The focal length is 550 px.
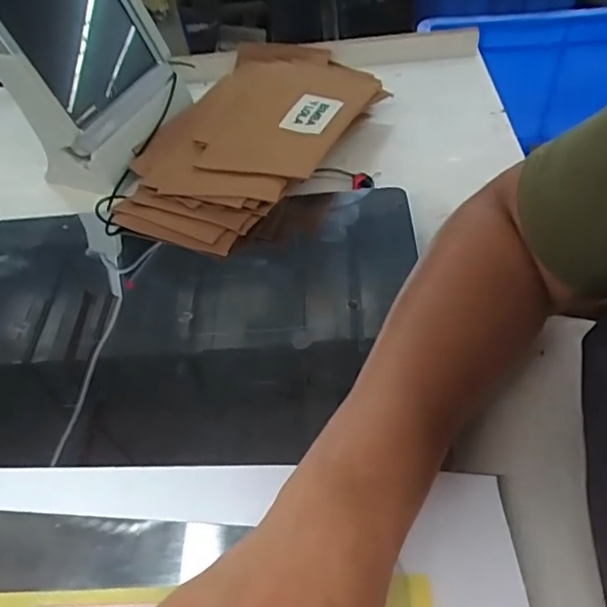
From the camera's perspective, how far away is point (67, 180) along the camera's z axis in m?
0.54

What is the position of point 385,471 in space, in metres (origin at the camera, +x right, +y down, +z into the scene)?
(0.035, 0.072, 0.236)

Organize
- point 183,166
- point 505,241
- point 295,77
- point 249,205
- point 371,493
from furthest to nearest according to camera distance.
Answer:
point 295,77 > point 183,166 > point 249,205 > point 505,241 > point 371,493

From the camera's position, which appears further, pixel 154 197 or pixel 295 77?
pixel 295 77

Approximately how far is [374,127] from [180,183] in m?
0.21

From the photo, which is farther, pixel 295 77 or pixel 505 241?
pixel 295 77

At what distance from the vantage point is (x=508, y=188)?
34.1cm

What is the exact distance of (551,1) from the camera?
1847mm

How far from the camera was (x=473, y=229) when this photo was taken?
1.079 ft

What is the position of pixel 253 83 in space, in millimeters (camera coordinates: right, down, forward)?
(-48, -211, 529)

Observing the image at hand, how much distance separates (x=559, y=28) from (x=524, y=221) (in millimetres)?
585

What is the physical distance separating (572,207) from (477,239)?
0.05m

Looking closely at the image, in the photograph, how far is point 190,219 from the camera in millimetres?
446

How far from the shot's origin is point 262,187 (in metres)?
0.44

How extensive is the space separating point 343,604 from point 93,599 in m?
0.14

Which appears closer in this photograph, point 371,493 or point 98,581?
point 371,493

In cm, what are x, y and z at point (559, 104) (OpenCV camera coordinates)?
(39.3, -30.4, 84.7)

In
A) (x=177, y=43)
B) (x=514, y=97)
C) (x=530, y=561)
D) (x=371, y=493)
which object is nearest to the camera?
(x=371, y=493)

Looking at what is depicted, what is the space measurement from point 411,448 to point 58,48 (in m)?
0.59

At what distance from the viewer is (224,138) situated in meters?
0.49

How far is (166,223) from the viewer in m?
0.45

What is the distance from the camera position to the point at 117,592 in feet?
0.93

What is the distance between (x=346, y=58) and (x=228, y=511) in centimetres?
52.3
